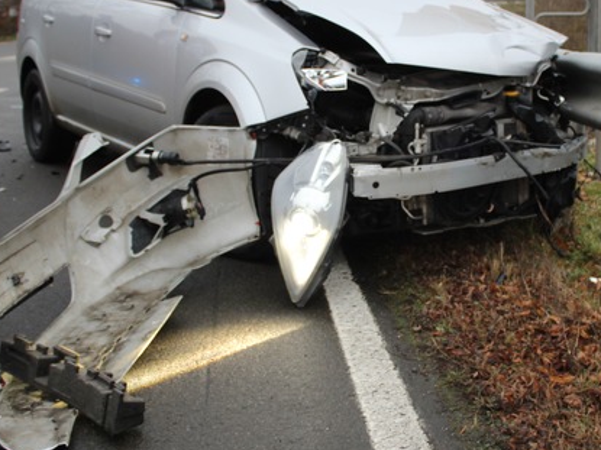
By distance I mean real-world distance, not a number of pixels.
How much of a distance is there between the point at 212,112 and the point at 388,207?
1.10m

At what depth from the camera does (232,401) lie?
3071 mm

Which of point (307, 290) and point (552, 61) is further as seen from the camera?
point (552, 61)

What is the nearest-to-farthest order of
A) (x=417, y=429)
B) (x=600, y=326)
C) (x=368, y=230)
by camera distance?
(x=417, y=429)
(x=600, y=326)
(x=368, y=230)

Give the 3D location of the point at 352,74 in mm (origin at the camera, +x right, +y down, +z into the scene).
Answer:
(242, -699, 3716)

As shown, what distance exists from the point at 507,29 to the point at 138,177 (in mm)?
2053

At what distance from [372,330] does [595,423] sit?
3.90ft

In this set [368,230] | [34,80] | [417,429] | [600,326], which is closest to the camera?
[417,429]

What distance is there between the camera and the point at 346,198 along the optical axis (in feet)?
11.2

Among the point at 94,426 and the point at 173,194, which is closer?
the point at 94,426

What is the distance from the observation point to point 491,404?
2857 mm

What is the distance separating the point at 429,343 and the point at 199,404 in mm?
986

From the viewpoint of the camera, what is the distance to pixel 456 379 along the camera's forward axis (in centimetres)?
307

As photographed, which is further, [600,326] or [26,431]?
[600,326]

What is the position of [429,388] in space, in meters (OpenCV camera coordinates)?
(0.49, 0.62, 3.05)

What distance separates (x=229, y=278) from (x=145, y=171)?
1031 millimetres

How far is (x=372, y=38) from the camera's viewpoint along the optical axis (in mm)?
3576

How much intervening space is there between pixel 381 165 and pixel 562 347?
113 centimetres

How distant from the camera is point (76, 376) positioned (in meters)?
2.86

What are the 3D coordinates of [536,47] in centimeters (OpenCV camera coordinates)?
(120, -91, 400)

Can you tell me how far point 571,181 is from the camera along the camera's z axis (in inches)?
164

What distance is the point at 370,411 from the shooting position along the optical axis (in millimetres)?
2924

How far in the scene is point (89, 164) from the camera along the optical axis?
399 centimetres
